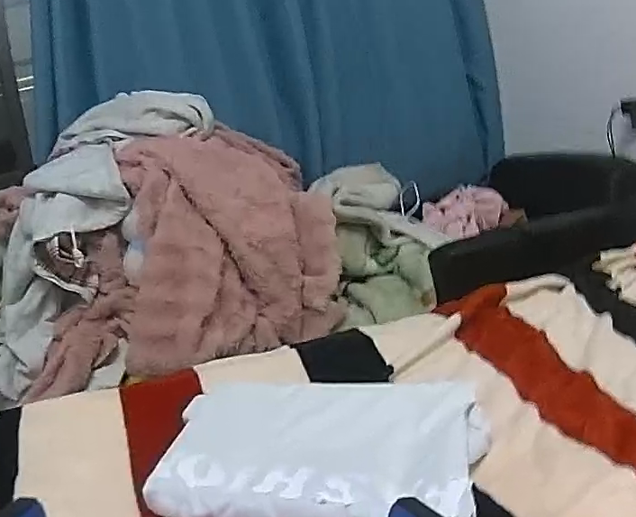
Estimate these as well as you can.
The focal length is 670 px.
farther from camera (point column 189, row 24 vs point column 318, row 412): point column 189, row 24
farther from camera (point column 460, row 152 vs point column 191, row 293): point column 460, row 152
farther from camera (point column 69, row 410 vs point column 47, row 173): point column 47, row 173
point column 68, row 48 depth: 5.4 feet
point-to-point distance point column 189, row 24–point column 318, row 412: 4.9 feet
